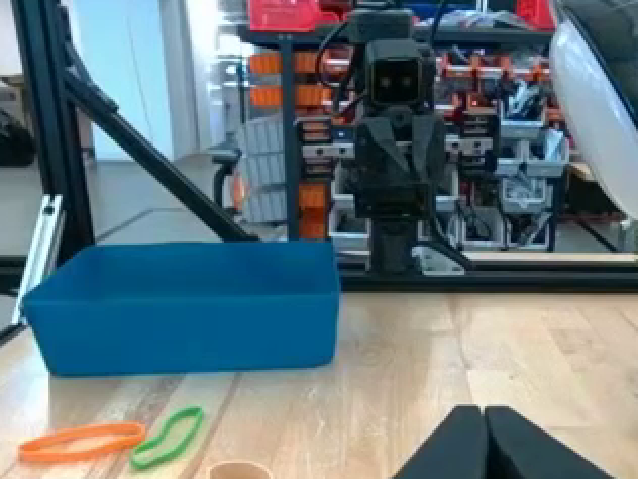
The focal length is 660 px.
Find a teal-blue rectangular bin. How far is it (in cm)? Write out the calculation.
Location: (180, 306)
Endpoints: (25, 312), (338, 303)
Apparent size = √((338 - 25)² + (312 - 303)²) = 313 px
True size ≈ 23.8 cm
Distance from the camera = focal length · true size / apparent size = 660 · 23.8 / 313 = 50.2 cm
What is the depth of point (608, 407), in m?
0.50
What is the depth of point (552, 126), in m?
2.17
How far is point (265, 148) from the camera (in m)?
2.78
